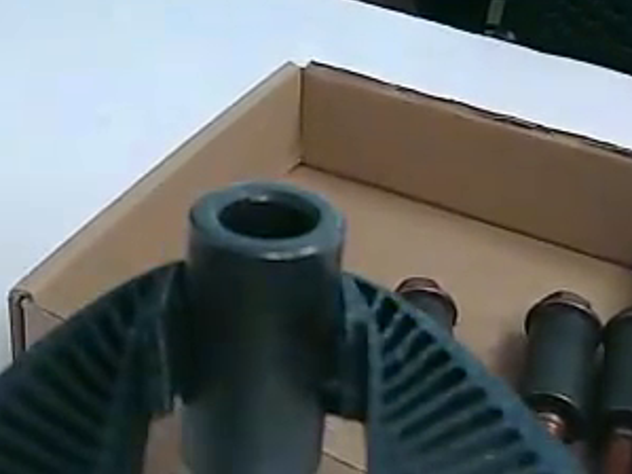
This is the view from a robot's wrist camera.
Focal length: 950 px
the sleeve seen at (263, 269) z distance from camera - 11 centimeters
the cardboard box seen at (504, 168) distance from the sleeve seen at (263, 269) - 22 centimeters
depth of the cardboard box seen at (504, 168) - 32 centimeters
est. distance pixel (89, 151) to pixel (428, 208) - 13 centimeters
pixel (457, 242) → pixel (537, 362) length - 7 centimeters
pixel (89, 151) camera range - 35 centimeters
